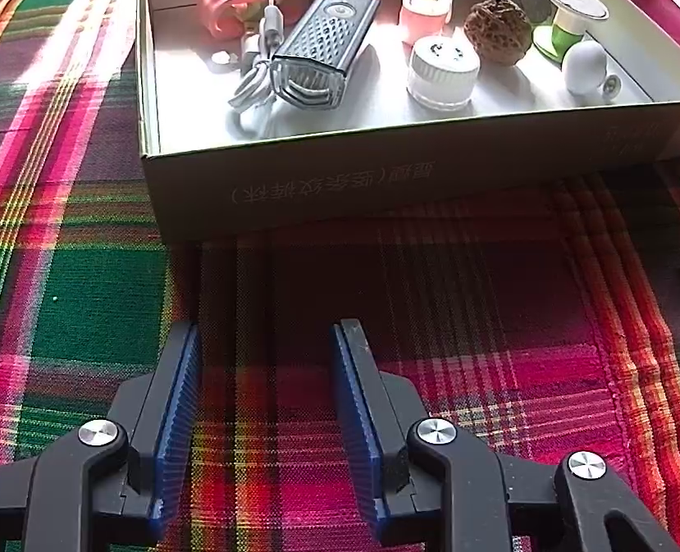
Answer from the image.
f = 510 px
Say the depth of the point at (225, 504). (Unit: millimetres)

about 108 millimetres

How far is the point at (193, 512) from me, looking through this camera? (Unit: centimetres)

about 10.6 centimetres

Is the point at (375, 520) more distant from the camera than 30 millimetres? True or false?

true

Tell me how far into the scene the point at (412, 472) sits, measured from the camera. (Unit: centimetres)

about 8.1 centimetres

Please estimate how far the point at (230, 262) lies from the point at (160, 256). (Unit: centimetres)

about 2.1 centimetres

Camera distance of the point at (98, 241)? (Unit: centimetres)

about 14.2 centimetres

